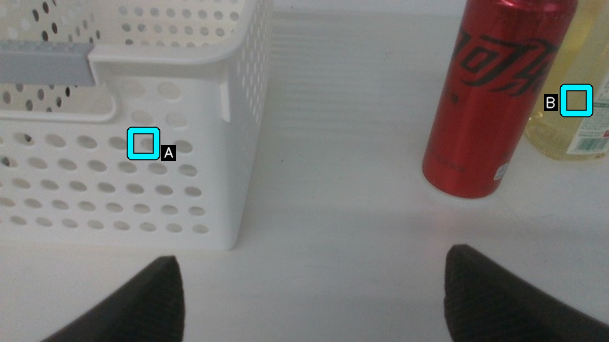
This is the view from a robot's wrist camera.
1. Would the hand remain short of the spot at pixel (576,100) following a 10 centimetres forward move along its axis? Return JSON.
{"value": true}
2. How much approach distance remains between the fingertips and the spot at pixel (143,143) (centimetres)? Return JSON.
{"value_cm": 9.8}
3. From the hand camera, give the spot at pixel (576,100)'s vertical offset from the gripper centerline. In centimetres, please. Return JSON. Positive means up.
{"up_cm": 0.7}
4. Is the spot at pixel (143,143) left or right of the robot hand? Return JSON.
{"value": "left"}
